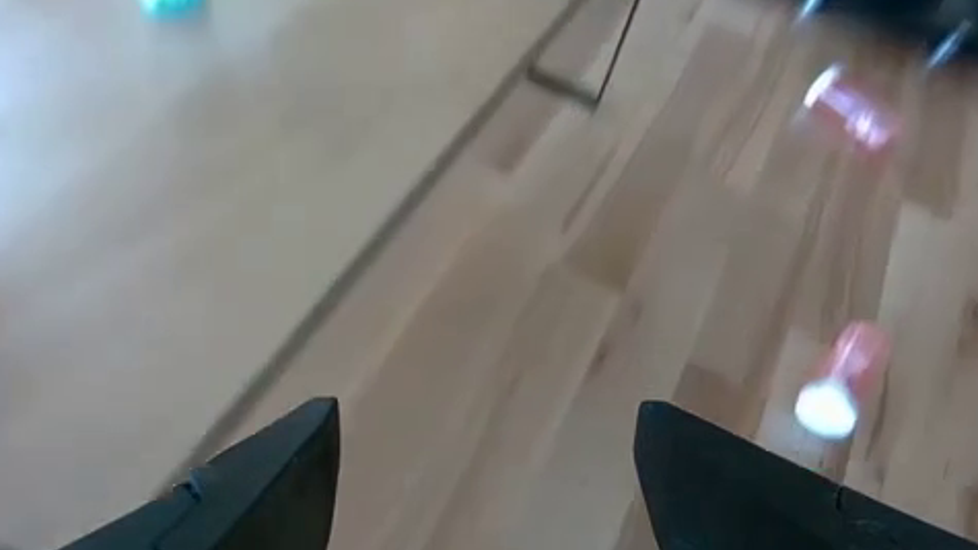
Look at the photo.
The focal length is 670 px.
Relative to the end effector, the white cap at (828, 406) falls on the right.
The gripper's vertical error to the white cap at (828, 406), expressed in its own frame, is 0.09 m down.
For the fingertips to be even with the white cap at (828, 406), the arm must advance 0.19 m.
